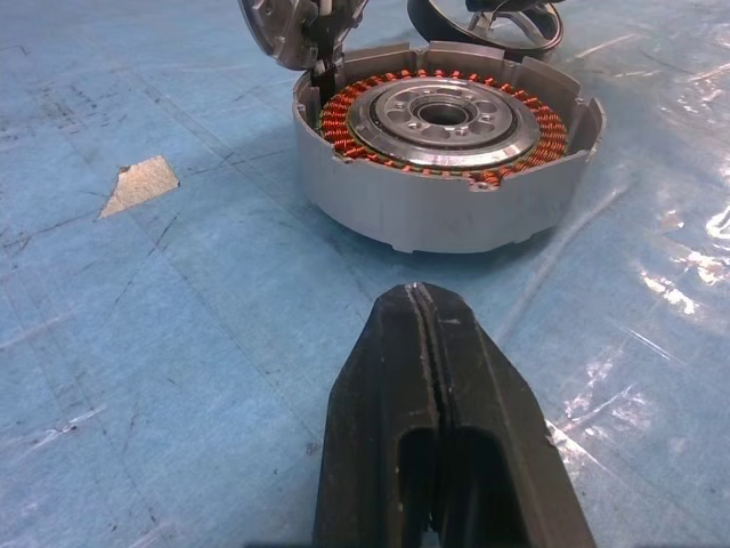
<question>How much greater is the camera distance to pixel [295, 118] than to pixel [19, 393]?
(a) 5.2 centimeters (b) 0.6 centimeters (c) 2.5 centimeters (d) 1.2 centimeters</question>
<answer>c</answer>
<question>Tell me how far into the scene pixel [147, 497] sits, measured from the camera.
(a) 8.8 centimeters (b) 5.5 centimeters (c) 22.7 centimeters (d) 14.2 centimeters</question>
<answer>a</answer>
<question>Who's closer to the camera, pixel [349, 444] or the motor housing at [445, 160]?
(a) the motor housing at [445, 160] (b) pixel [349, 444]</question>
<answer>b</answer>
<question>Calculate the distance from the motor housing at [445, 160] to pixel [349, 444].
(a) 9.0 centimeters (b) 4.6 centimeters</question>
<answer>a</answer>
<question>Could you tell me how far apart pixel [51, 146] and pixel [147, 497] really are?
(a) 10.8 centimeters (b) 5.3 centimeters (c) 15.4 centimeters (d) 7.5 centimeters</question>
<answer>c</answer>
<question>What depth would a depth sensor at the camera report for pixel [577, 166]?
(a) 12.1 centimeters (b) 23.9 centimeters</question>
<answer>a</answer>
